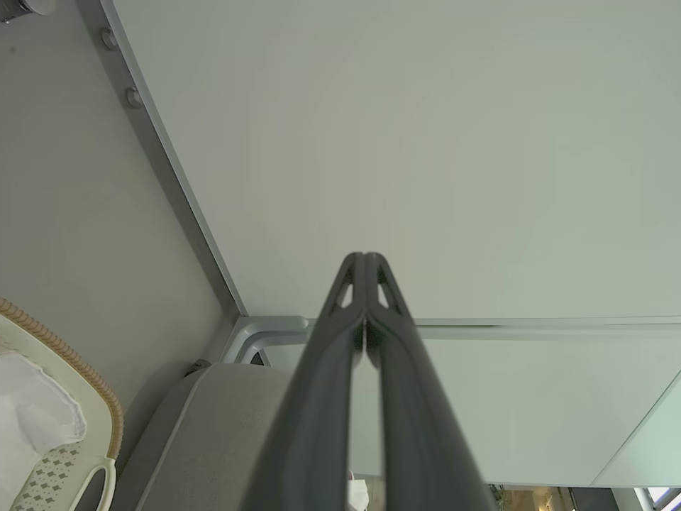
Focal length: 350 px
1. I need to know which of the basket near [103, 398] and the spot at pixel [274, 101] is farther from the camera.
spot at pixel [274, 101]
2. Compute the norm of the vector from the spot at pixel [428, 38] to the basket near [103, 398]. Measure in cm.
62.0
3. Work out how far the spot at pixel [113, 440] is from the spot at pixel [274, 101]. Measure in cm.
52.1
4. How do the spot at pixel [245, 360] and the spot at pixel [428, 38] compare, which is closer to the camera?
spot at pixel [428, 38]
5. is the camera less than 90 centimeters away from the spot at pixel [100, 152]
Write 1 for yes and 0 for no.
1
